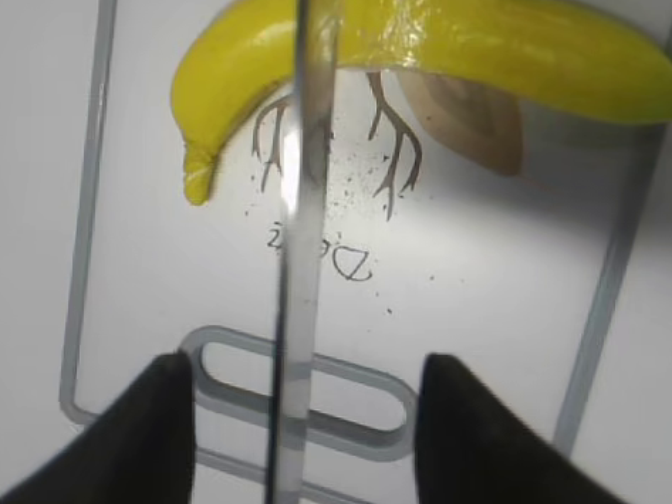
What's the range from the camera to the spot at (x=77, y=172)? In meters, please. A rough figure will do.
Close to 0.31 m.
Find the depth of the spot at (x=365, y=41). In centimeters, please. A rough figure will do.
23 cm or so.
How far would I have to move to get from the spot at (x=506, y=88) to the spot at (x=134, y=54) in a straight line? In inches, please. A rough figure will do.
I'd say 6 in.
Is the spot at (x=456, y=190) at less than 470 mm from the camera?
yep
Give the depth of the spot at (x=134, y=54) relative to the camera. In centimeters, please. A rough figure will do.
Looks like 29 cm.
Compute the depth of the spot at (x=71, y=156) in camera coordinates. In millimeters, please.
Roughly 311 mm.
